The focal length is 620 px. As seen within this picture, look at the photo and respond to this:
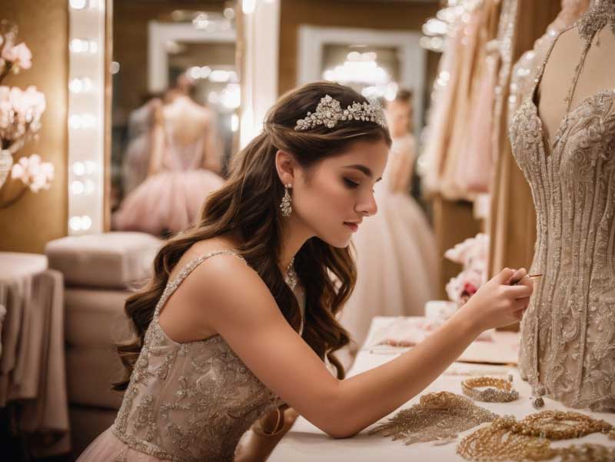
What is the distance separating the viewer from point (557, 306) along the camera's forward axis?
4.24 feet

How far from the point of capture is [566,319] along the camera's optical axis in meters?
1.28

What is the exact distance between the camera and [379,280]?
3.99 metres

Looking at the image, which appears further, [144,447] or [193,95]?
[193,95]

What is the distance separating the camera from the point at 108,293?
265 centimetres

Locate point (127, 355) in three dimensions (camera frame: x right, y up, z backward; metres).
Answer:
(-0.45, -0.31, -1.55)

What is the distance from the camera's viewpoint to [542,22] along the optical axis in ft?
6.79

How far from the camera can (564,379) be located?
1.30 meters

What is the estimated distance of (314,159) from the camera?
131cm

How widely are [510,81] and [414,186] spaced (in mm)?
2630

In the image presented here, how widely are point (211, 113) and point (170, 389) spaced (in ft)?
9.46

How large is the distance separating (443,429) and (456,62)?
9.27 feet

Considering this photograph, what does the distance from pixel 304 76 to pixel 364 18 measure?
655mm

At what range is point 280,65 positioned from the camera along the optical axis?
4762mm

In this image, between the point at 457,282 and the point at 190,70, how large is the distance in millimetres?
2470

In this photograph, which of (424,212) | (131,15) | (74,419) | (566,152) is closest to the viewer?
(566,152)

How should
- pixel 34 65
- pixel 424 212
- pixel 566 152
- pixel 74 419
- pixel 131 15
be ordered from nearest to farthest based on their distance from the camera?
pixel 566 152 → pixel 34 65 → pixel 74 419 → pixel 131 15 → pixel 424 212

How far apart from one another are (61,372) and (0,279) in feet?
2.27

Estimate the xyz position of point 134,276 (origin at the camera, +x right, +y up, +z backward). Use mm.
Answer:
(-776, -201, -2775)

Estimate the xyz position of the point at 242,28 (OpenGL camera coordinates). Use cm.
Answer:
(-41, 129, -396)

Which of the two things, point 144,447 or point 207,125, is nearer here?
point 144,447

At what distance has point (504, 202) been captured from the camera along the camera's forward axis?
2059 millimetres
